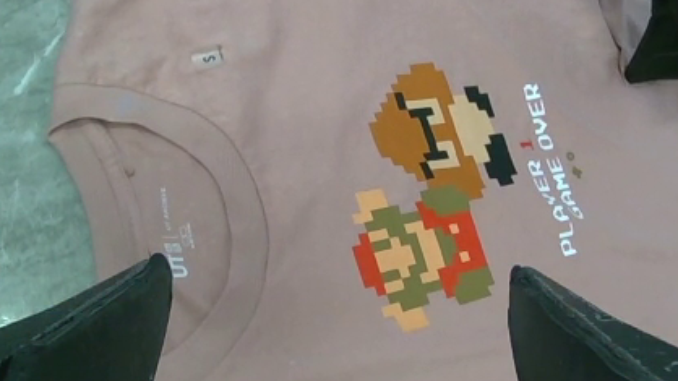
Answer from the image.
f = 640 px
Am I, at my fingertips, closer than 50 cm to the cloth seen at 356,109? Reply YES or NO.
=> YES
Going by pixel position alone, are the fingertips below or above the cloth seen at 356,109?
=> below
